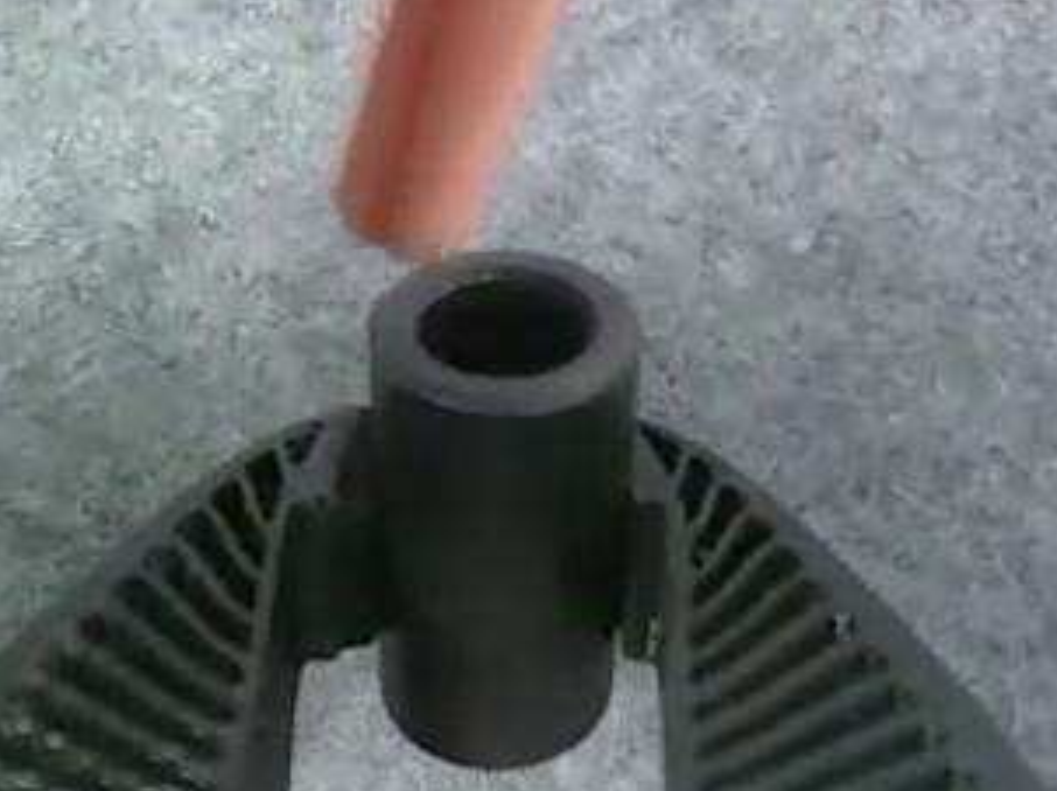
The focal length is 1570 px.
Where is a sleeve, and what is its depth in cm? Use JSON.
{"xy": [502, 488], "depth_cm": 10.8}
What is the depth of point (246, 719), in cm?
9.2
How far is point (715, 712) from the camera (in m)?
0.096
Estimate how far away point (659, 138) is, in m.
0.260
